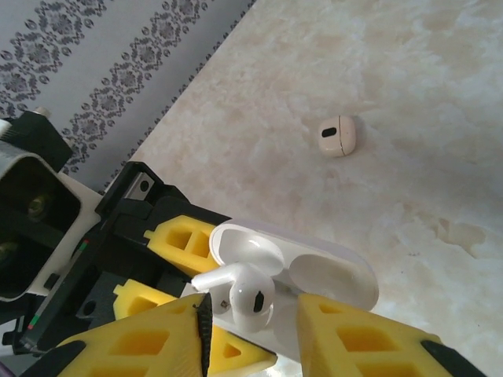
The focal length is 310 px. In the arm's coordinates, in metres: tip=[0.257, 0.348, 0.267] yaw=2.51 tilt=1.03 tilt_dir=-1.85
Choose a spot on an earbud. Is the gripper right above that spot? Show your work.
Earbud: pixel (257, 295)
Going straight down, the gripper lands at: (261, 310)
Offset right in the image ≈ -0.001 m
Offset up in the image ≈ 0.004 m
Image right, in the arm's axes = (cos(yaw), sin(yaw)) = (cos(2.51), sin(2.51)) = (-0.807, 0.590)
Image up, in the arm's axes = (-sin(yaw), cos(yaw)) = (-0.590, -0.807)
Move = offset right · image right + offset up · image up = -0.001 · (-0.807, 0.590) + 0.004 · (-0.590, -0.807) = (-0.002, -0.004) m
Goal = tip + move = (0.257, 0.348) + (-0.002, -0.004) = (0.255, 0.344) m
Distance to move = √((-0.002)² + (-0.004)²) = 0.004 m
Lined up (within 0.02 m)? 0.004 < 0.02, so yes
